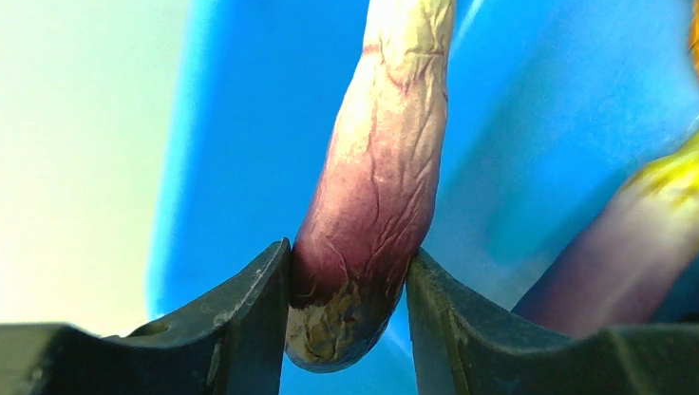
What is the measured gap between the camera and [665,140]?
0.149 meters

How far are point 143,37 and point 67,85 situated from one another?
5.1 centimetres

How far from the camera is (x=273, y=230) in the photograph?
0.237 m

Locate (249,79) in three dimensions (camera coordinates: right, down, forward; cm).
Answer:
(-4.0, -4.8, 16.7)

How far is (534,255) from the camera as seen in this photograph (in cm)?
18.9

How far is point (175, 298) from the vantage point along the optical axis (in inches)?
8.95

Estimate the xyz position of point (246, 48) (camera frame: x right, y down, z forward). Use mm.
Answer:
(-39, -57, 158)

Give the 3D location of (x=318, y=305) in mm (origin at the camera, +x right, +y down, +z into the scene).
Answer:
(-10, 34, 128)

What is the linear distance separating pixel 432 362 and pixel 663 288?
0.093m

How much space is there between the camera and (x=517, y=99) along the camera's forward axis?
0.184 meters

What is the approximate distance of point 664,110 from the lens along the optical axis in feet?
0.484

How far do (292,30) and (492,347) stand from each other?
0.470 feet

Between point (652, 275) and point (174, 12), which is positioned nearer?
point (652, 275)

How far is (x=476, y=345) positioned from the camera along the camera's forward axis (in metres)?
0.064

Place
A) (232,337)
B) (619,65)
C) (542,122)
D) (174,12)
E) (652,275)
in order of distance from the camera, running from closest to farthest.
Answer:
(232,337), (652,275), (619,65), (542,122), (174,12)

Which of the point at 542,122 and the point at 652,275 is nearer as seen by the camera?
the point at 652,275

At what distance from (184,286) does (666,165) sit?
0.224 m

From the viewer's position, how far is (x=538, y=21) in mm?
173

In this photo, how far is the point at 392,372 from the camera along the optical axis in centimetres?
24.7

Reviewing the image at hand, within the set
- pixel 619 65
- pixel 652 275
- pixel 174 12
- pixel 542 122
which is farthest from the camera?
pixel 174 12

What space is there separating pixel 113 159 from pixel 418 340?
26.4 cm

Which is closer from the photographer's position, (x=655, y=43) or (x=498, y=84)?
(x=655, y=43)
